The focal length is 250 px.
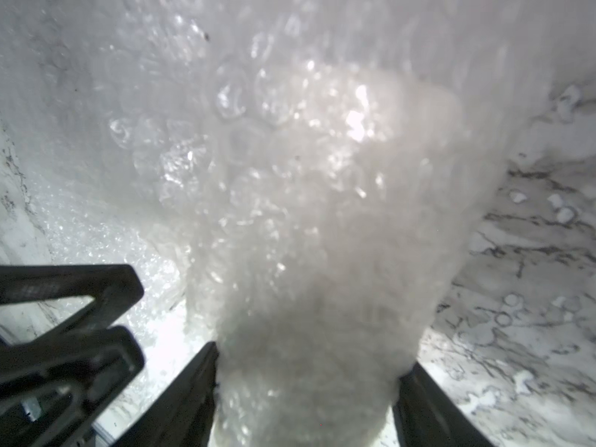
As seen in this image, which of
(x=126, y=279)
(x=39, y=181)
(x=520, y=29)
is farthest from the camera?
(x=39, y=181)

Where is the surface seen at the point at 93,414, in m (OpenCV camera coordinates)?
(-0.056, 0.049, 0.072)

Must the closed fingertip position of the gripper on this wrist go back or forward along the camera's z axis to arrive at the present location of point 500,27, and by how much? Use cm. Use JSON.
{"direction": "back", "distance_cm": 2.0}

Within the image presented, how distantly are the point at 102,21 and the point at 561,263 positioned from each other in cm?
23.1

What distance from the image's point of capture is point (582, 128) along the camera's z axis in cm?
7.4

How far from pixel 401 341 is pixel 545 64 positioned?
3.77 inches

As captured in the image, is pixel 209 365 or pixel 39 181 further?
pixel 39 181

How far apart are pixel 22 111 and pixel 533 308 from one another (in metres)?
0.316

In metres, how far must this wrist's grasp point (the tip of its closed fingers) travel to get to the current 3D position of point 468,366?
0.068

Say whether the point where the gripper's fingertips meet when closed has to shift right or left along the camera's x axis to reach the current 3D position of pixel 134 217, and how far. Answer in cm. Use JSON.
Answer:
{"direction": "left", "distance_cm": 10.6}

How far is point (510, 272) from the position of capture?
0.090 meters

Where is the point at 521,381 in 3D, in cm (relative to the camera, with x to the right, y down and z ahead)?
(8.7, 5.8, 9.7)

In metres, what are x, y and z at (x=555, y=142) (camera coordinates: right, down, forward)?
(0.083, -0.024, 0.077)

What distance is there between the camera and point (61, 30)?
0.150m

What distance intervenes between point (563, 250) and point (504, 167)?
3.3 cm

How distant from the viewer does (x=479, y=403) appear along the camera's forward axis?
10.5cm

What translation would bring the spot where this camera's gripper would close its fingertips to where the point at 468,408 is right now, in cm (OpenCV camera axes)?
(7.0, 2.5, 1.1)

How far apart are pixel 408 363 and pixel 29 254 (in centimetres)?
30.8

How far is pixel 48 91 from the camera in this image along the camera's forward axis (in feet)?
0.548

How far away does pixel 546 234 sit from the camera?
0.084 metres

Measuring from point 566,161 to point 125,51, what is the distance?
19.6 cm

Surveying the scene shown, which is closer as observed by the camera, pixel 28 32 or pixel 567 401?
pixel 567 401

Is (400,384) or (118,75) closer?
(400,384)

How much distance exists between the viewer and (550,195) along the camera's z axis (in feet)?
0.265

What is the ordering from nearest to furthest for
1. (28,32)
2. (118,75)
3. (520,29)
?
(520,29) → (118,75) → (28,32)

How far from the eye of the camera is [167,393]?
2.83 inches

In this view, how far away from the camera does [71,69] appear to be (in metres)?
0.153
